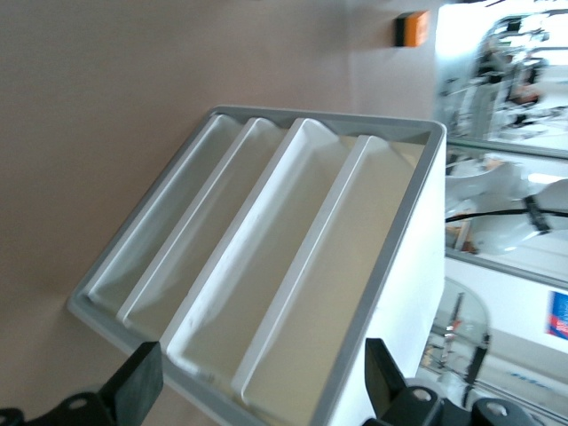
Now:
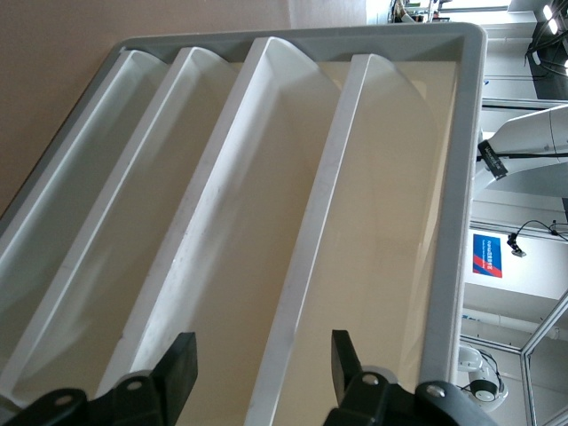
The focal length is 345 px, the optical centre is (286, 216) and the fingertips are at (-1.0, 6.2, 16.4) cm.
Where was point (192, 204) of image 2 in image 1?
[238, 224]
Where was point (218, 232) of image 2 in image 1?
[254, 243]
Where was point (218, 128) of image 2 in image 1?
[262, 177]
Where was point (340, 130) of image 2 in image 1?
[338, 187]
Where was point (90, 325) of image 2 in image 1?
[166, 294]
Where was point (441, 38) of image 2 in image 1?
[417, 131]
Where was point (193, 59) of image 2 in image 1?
[256, 125]
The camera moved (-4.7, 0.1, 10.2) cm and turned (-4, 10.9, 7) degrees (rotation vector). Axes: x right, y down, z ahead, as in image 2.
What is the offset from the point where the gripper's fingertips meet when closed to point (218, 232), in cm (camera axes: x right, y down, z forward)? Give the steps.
Same point in image 1: (254, 243)
Lens distortion: small
Without the rotation = (254, 243) rotated by (4, -10.9, -7) degrees = (188, 227)
Parallax in x = 188 - 218 = -30 px
Pixels from centre = 188 - 286 = -98 px
Depth = (focal length * move right - pixels from centre * move ahead) / parallax = (345 * (-4.7) - (-98) * 10.2) / (-30) = (-1621.5 - (-999.6)) / (-30) = -621.9 / (-30) = 20.7 cm
Right of the camera = (x - centre x) * depth / focal length = (218 - 286) * 20.7 / 345 = -4.1 cm
Down from the camera = (y - centre y) * depth / focal length = (232 - 216) * 20.7 / 345 = 1.0 cm
From the fingertips = (right, down, depth) - fingertips = (-4.1, 1.0, 20.7) - (-1.0, 6.2, 16.4) = (-3.1, -5.2, 4.3) cm
Between the fingers? no
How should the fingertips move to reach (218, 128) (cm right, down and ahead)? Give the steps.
Same point in image 1: (262, 177)
Lens distortion: small
Without the rotation = (262, 177) rotated by (4, -10.9, -7) degrees = (187, 158)
Parallax in x = 187 - 218 = -31 px
Pixels from centre = 187 - 286 = -99 px
Depth = (focal length * move right - pixels from centre * move ahead) / parallax = (345 * (-4.7) - (-99) * 10.2) / (-31) = (-1621.5 - (-1009.8)) / (-31) = -611.7 / (-31) = 19.7 cm
Right of the camera = (x - centre x) * depth / focal length = (218 - 286) * 19.7 / 345 = -3.9 cm
Down from the camera = (y - centre y) * depth / focal length = (128 - 216) * 19.7 / 345 = -5.0 cm
From the fingertips = (right, down, depth) - fingertips = (-3.9, -5.0, 19.7) - (-1.0, 6.2, 16.4) = (-2.9, -11.2, 3.3) cm
Between the fingers? no
